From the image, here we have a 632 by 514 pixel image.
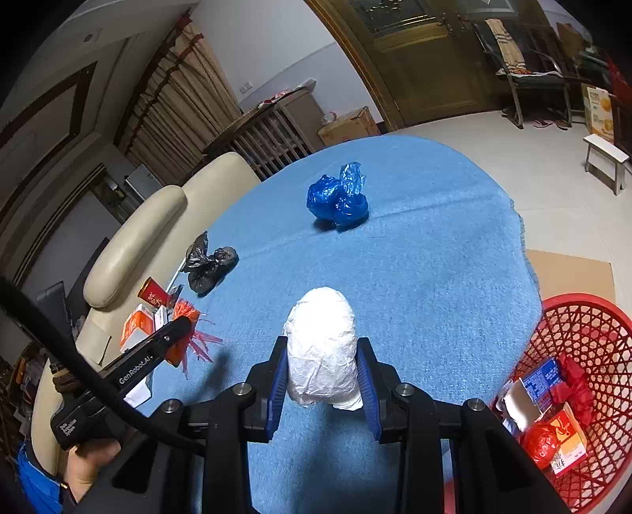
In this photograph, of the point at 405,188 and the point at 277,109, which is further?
the point at 277,109

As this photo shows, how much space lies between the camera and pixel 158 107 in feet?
7.465

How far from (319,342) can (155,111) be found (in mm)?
4148

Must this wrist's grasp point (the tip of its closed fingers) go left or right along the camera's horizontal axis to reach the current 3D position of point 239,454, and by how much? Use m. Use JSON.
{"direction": "left", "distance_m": 0.022}

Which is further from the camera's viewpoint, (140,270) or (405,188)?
(140,270)

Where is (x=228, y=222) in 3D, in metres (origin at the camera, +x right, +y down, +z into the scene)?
(-0.278, -0.172, 0.693)

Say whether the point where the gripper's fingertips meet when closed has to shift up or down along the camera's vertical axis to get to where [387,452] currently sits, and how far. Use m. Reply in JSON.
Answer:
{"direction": "down", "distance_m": 0.090}

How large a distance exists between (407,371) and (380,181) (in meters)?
0.310

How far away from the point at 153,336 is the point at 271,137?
222.7cm

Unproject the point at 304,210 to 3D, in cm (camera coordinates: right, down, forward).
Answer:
(-2.9, -13.3, 45.5)

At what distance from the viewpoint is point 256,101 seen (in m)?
2.209

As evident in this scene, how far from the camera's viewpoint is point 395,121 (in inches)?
80.66

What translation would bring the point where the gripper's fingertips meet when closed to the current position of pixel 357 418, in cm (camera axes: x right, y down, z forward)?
(2.9, 7.5, 4.1)

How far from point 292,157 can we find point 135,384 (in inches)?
90.63

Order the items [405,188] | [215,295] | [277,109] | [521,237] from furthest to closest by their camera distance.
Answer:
[277,109]
[215,295]
[405,188]
[521,237]

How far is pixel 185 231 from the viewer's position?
78.0cm

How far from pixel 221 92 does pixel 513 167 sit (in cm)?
303.3

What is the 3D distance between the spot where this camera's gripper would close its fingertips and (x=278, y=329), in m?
0.165

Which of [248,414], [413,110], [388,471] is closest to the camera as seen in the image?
[248,414]

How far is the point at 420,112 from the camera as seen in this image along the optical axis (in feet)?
6.223

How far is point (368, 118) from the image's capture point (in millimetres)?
1970

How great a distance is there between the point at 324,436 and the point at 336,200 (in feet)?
0.926

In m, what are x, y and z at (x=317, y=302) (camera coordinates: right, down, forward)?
(-0.001, 0.011, 0.113)

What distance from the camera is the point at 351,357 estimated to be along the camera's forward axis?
0.358 ft

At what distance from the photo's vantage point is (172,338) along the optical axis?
193 mm

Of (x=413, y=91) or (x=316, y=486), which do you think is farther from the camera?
(x=413, y=91)

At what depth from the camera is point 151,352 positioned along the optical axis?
5.74 inches
